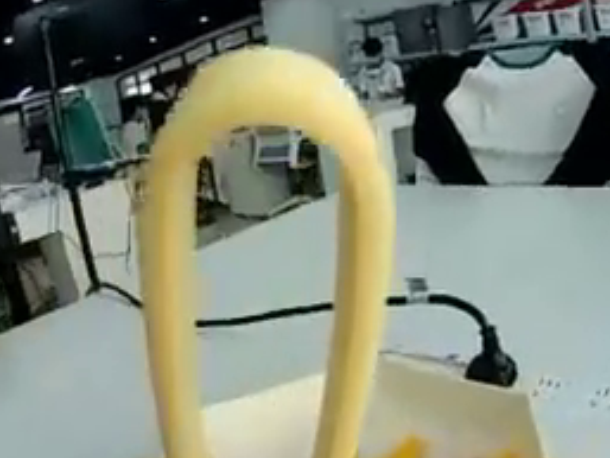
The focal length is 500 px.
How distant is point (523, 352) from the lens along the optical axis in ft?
1.135

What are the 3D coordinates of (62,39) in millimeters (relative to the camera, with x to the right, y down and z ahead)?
(-905, -733, 1644)

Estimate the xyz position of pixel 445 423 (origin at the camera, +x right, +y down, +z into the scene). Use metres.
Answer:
(0.083, 0.111, 0.265)

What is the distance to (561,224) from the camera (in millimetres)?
610

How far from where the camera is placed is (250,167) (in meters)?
4.047

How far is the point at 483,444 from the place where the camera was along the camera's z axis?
0.782 ft

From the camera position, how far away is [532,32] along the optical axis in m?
4.044

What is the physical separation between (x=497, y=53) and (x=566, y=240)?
21.81 inches

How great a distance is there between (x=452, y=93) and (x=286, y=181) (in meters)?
3.089

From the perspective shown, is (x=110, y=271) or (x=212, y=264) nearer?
(x=212, y=264)

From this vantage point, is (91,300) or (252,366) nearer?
(252,366)

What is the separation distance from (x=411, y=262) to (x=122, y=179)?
1621 millimetres

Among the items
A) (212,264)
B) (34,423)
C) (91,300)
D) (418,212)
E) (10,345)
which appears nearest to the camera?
(34,423)

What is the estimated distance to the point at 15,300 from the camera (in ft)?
2.459

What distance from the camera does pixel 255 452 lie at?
278 millimetres

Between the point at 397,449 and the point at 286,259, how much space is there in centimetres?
43.9

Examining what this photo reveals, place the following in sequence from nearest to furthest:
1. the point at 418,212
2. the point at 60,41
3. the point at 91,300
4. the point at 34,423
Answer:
the point at 34,423, the point at 91,300, the point at 418,212, the point at 60,41

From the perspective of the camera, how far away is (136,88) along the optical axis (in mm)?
5008

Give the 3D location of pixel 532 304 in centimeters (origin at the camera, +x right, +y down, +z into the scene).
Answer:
(20.7, 6.7, 41.6)

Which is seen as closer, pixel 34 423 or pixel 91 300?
pixel 34 423

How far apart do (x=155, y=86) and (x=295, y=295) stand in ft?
16.286

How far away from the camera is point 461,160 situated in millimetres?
972

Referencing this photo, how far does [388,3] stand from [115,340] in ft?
17.647
